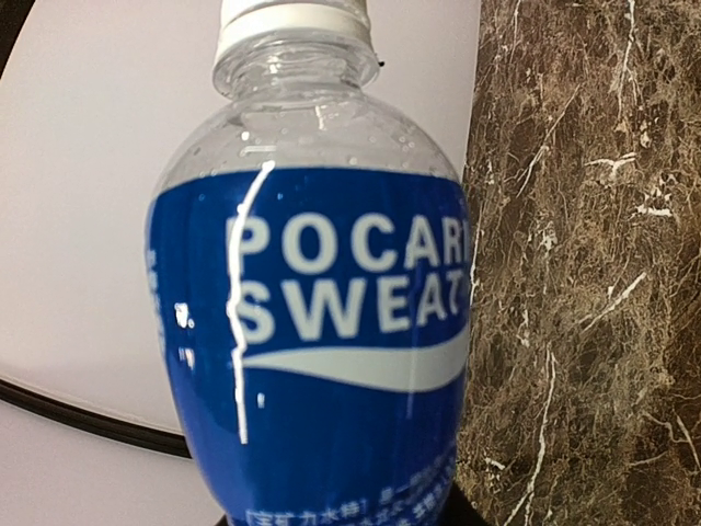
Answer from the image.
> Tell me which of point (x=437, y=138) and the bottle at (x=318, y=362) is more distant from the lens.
Point (x=437, y=138).
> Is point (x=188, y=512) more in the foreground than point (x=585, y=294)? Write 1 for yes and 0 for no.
0
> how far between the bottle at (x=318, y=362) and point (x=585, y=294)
Around 35 cm.
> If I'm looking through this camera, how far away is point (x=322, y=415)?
Around 5 cm.
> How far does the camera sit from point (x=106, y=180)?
Around 54 cm.
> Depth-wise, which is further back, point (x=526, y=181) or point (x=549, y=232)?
Point (x=526, y=181).
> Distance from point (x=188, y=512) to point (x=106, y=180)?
Around 53 cm.
